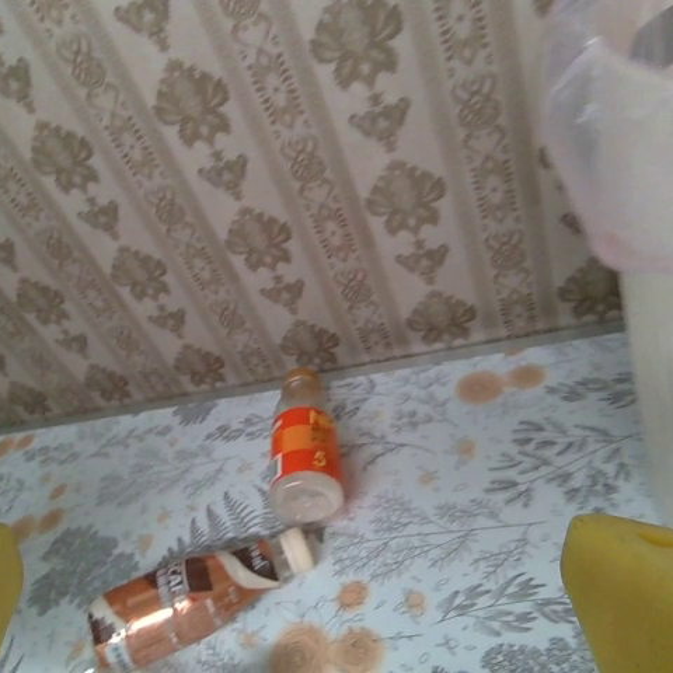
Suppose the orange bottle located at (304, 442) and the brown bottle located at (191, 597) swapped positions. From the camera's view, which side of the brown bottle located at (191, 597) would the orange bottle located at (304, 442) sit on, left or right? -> left
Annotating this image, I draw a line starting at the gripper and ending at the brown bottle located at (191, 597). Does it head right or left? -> left
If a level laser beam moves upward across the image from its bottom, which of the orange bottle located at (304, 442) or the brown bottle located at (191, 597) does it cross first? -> the brown bottle
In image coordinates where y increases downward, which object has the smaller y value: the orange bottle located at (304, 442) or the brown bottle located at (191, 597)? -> the orange bottle
